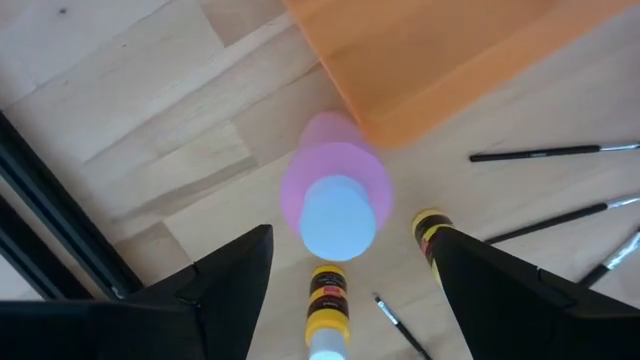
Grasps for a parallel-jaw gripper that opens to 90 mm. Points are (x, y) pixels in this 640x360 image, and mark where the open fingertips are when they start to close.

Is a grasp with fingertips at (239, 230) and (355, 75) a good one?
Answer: No

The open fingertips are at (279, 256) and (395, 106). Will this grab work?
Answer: Yes

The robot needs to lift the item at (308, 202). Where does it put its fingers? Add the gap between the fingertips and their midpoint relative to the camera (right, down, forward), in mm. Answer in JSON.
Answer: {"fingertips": [[289, 259], [395, 111]], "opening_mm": 81, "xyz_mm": [7, 4, 141]}

